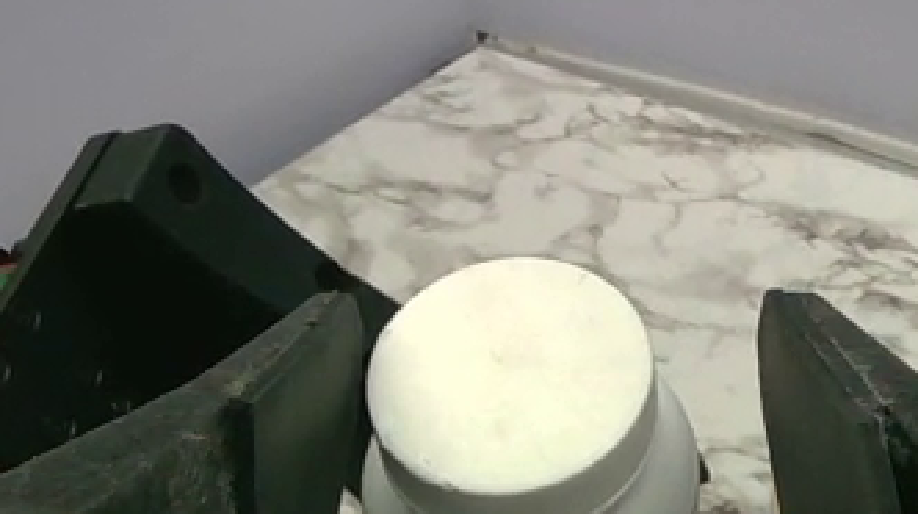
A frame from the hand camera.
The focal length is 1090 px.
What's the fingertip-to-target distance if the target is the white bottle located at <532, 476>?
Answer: ~23 millimetres
